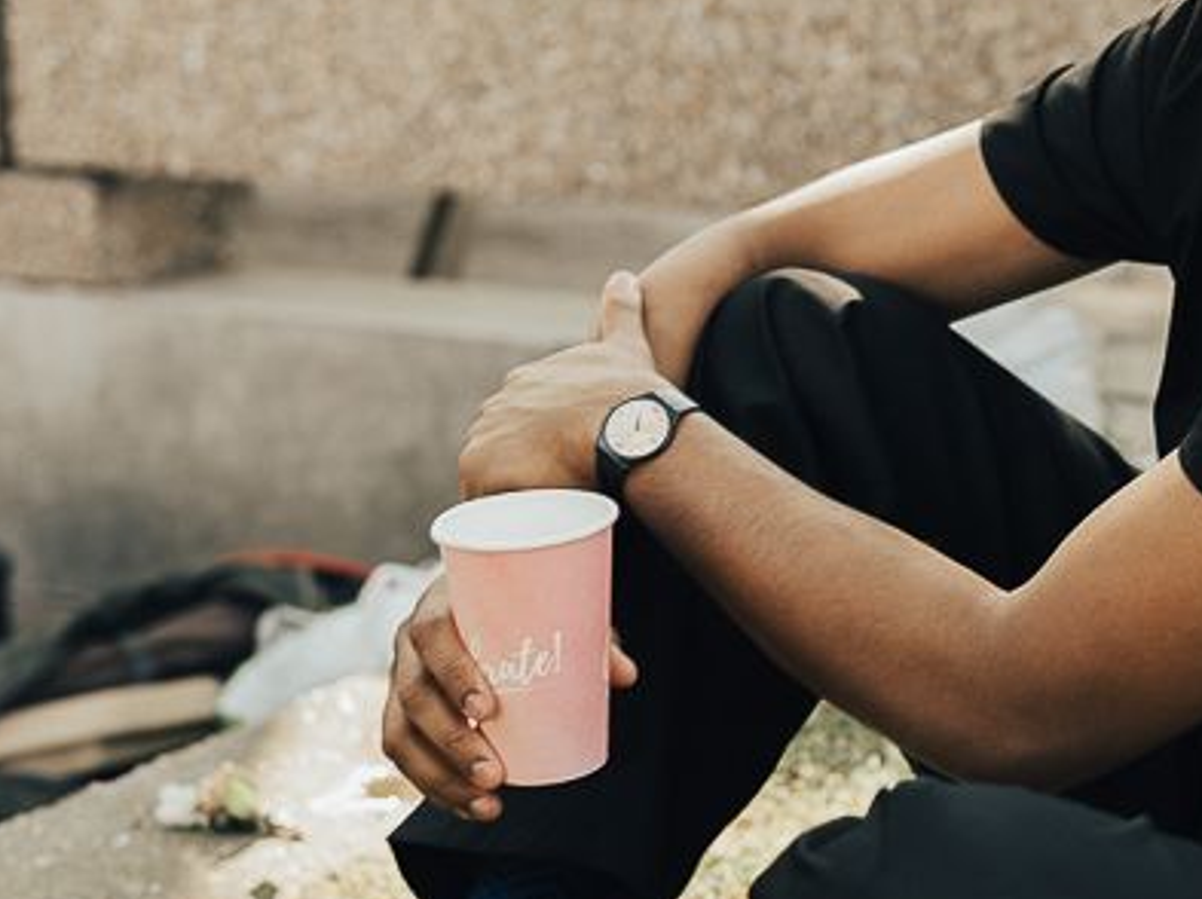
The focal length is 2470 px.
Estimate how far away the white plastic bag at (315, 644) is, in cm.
357.8
